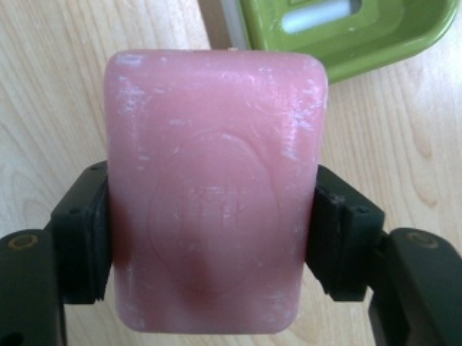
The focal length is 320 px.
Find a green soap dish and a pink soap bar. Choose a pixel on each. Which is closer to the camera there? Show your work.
Green soap dish: pixel (387, 29), depth ≈ 15.1 cm
Pink soap bar: pixel (214, 111), depth ≈ 6.3 cm
Comparison: 6.3 < 15.1
Answer: pink soap bar
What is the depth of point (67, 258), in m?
0.07
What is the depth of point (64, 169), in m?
0.16
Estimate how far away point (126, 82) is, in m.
0.06
